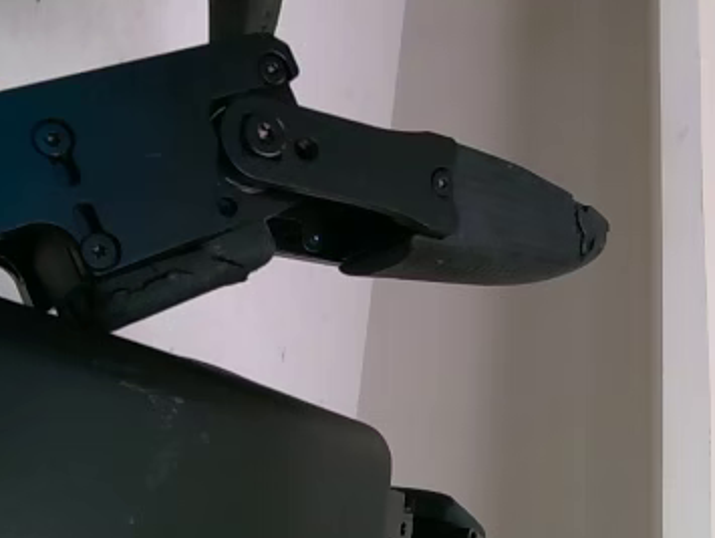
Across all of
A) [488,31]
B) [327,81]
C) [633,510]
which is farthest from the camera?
[488,31]

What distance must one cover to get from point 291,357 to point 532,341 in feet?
1.176

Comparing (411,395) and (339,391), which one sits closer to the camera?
(339,391)

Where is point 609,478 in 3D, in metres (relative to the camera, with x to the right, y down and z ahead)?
(0.246, 0.205, 0.795)

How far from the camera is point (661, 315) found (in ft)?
2.310

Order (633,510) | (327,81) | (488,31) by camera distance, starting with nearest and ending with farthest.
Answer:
(327,81), (633,510), (488,31)

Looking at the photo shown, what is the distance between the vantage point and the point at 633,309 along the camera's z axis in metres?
0.833

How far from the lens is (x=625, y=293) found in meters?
0.839

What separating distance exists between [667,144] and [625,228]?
0.475 ft

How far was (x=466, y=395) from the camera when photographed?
0.839 m

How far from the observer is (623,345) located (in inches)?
32.50

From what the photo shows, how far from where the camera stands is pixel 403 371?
2.774 ft

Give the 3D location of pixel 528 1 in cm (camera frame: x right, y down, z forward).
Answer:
(20.5, -32.3, 94.8)

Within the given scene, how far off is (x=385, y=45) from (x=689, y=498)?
1.665ft

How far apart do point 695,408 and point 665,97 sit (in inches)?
11.08

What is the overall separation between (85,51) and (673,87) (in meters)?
0.591

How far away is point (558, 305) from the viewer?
850 millimetres

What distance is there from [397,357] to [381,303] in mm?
60

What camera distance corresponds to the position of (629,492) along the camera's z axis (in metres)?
0.786

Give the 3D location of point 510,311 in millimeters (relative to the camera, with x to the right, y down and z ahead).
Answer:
(162, 44, 854)

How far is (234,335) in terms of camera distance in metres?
0.476

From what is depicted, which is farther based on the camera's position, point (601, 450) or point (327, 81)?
point (601, 450)
